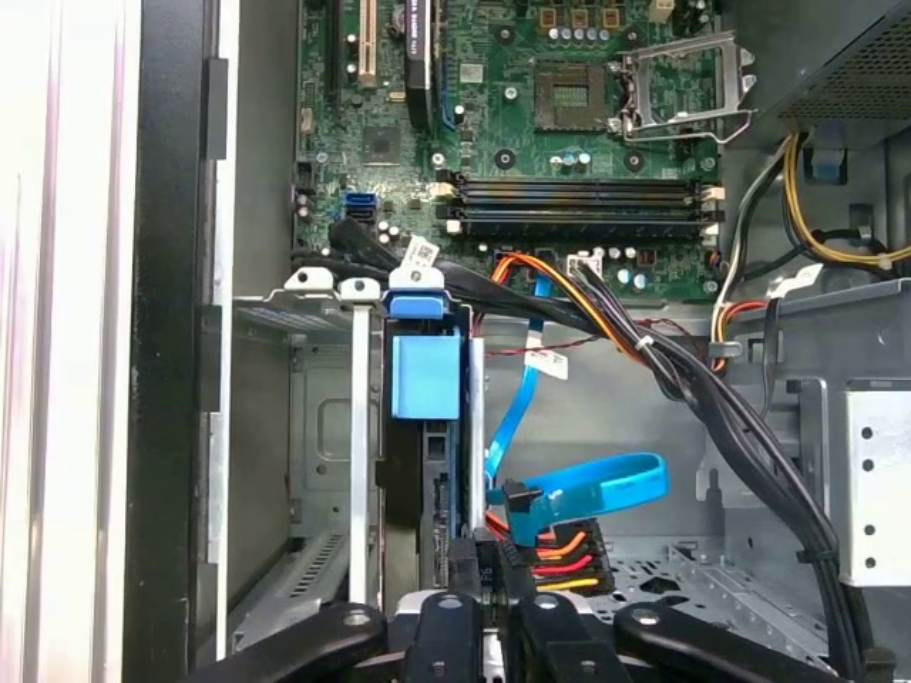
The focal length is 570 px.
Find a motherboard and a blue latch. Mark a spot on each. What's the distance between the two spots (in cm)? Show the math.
Motherboard: pixel (466, 124), depth ≈ 32.6 cm
Blue latch: pixel (608, 484), depth ≈ 18.5 cm
Offset across the image ≈ 17.9 cm
Depth offset = 32.6 - 18.5 = 14.1 cm
Straight-line distance = √(offset across the image² + depth offset²) = √(17.9² + 14.1²) = 22.8 cm
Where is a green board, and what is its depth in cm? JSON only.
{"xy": [488, 60], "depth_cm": 32.8}
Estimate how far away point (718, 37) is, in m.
0.31
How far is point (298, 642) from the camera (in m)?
0.10
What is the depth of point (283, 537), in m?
0.30
